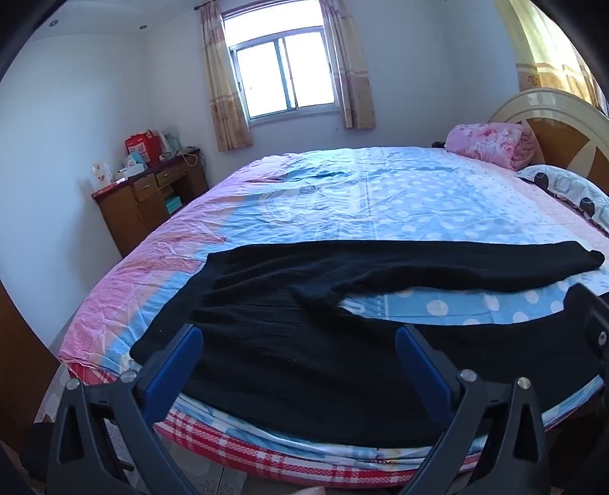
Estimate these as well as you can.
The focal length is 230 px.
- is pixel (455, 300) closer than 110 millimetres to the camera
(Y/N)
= N
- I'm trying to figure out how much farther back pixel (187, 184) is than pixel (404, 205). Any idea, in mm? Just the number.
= 1651
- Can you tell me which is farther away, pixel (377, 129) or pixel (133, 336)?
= pixel (377, 129)
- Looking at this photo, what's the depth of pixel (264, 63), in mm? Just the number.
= 1796
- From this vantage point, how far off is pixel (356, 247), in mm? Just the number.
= 410
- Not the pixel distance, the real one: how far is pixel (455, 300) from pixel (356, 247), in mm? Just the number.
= 199
